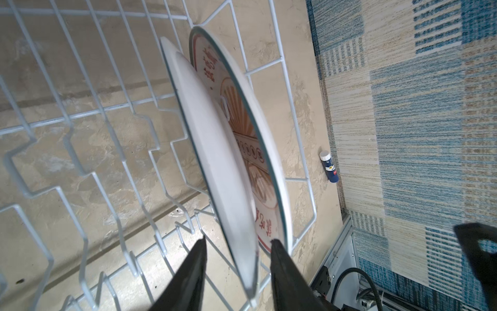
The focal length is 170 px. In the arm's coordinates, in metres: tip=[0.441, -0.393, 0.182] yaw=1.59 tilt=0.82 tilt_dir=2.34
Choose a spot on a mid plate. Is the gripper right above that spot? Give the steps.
Mid plate: at (214, 52)
Going straight down, the gripper lands at: (237, 250)
Offset right in the image ≈ -0.013 m
Offset up in the image ≈ 0.100 m
Image right, in the arm's axes = (cos(yaw), sin(yaw)) = (cos(1.59), sin(1.59)) = (-0.019, 1.000)
Image up, in the arm's axes = (-sin(yaw), cos(yaw)) = (-1.000, -0.019)
Move = offset right × image right + offset up × image up = -0.013 × (-0.019, 1.000) + 0.100 × (-1.000, -0.019) = (-0.100, -0.015) m
Goal = tip + move = (0.441, -0.393) + (-0.100, -0.015) = (0.341, -0.408) m
Distance to move = √((-0.100)² + (-0.015)²) = 0.101 m
Lined up (within 0.02 m)? 0.101 ≥ 0.02, so no
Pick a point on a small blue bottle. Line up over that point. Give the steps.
Small blue bottle: at (325, 156)
Going straight down, the gripper lands at: (237, 250)
Offset right in the image ≈ 0.408 m
Offset up in the image ≈ 0.056 m
Image right, in the arm's axes = (cos(yaw), sin(yaw)) = (cos(1.59), sin(1.59)) = (-0.019, 1.000)
Image up, in the arm's axes = (-sin(yaw), cos(yaw)) = (-1.000, -0.019)
Move = offset right × image right + offset up × image up = 0.408 × (-0.019, 1.000) + 0.056 × (-1.000, -0.019) = (-0.064, 0.407) m
Goal = tip + move = (0.441, -0.393) + (-0.064, 0.407) = (0.377, 0.014) m
Distance to move = √((-0.064)² + 0.407²) = 0.412 m
Lined up before moving (within 0.02 m)? 0.412 ≥ 0.02, so no
